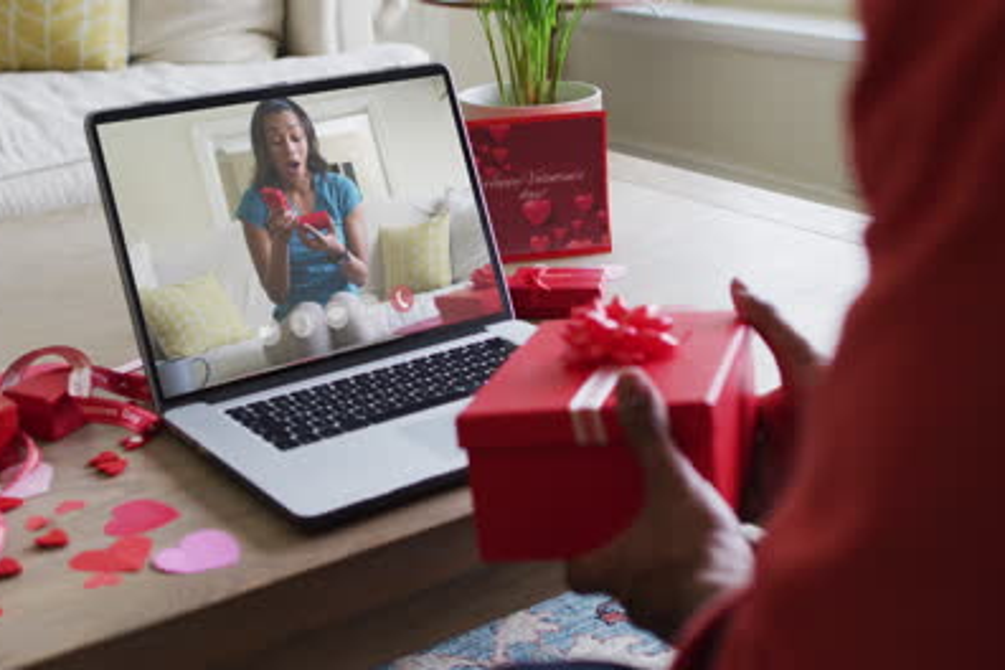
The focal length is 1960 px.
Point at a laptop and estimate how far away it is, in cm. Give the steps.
Location: (310, 277)
Endpoints: (229, 95), (402, 501)
Apparent size = √((402 - 229)² + (501 - 95)²) = 441 px
Physical size ≈ 34.4 cm
Depth = focal length × physical size / apparent size = 1960 × 34.4 / 441 = 152.9 cm
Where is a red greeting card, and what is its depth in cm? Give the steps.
Location: (544, 183)
Endpoints: (521, 118), (572, 255)
Apparent size = √((572 - 521)² + (255 - 118)²) = 146 px
Physical size ≈ 14.0 cm
Depth = focal length × physical size / apparent size = 1960 × 14.0 / 146 = 187.9 cm
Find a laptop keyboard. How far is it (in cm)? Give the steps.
Location: (374, 394)
Endpoints: (249, 430), (513, 348)
Apparent size = √((513 - 249)² + (430 - 348)²) = 276 px
Physical size ≈ 20.8 cm
Depth = focal length × physical size / apparent size = 1960 × 20.8 / 276 = 147.7 cm
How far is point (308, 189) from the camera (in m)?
1.55
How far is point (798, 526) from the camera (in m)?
0.92
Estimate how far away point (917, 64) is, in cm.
87.3
